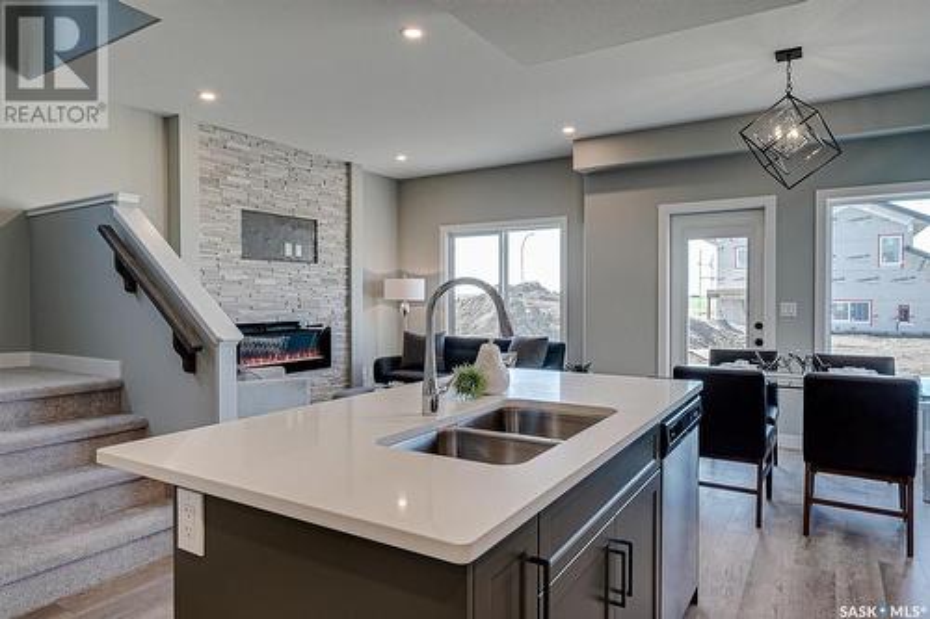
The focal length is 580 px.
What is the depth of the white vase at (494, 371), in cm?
220.3
